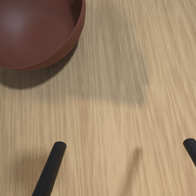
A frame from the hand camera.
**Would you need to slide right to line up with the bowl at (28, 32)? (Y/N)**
N

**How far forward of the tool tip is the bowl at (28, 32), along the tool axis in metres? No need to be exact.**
0.21 metres

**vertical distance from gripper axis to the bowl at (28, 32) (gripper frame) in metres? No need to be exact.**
Up: 0.07 metres

